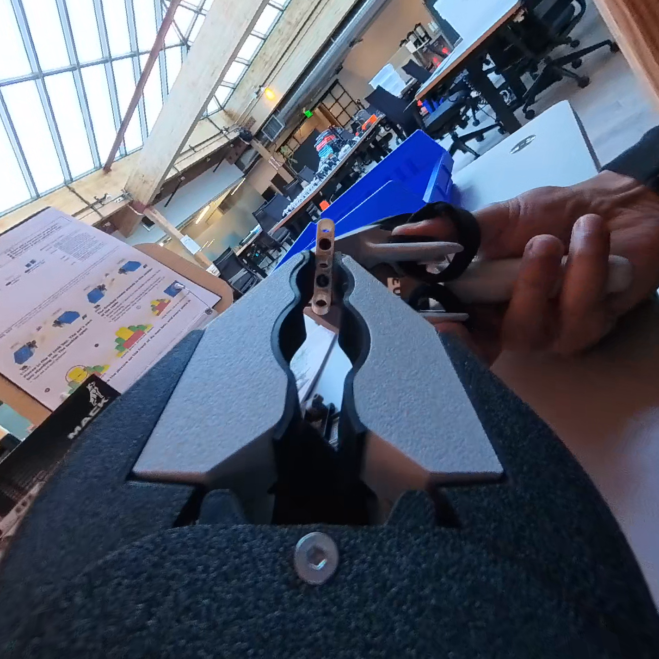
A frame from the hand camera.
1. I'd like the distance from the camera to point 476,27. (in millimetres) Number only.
3118
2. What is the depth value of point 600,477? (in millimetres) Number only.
170
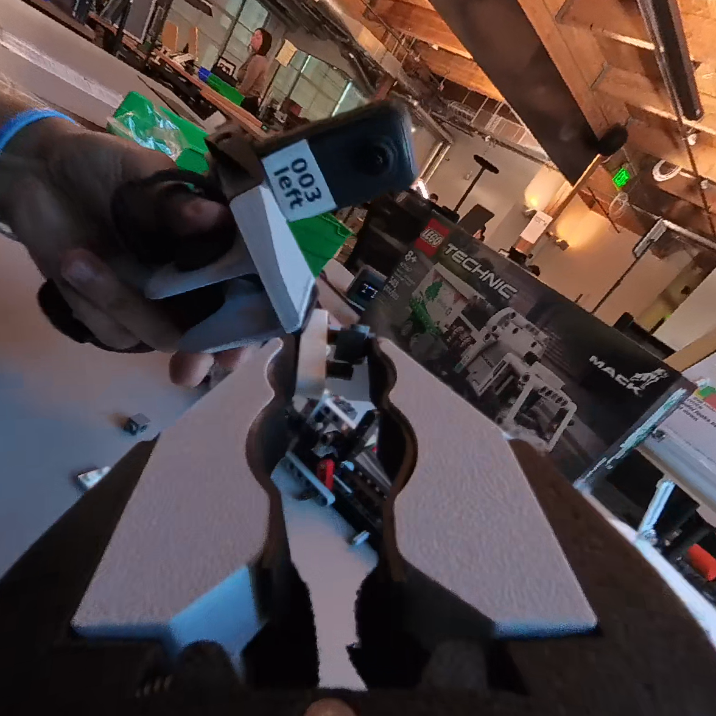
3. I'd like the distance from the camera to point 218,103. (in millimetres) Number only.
3713
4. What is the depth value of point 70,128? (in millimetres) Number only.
237
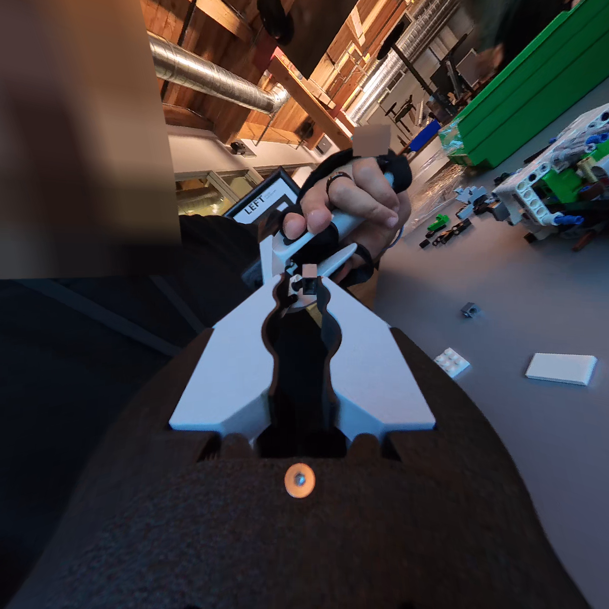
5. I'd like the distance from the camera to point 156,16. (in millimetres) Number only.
2463
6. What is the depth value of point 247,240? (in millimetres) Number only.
411
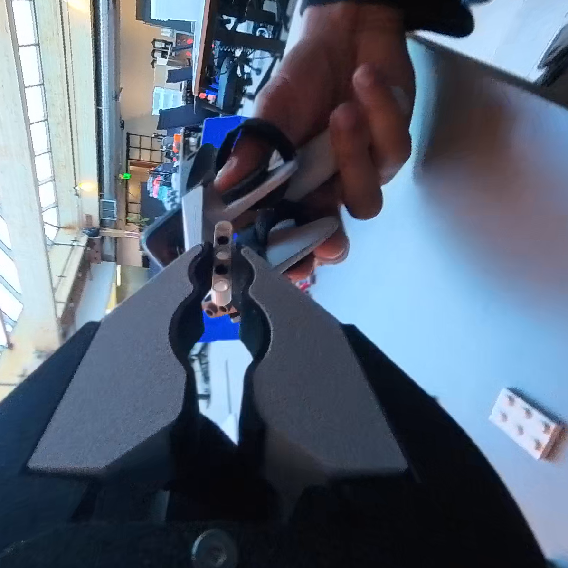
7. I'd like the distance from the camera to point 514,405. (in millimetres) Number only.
175
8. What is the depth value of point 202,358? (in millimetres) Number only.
1143
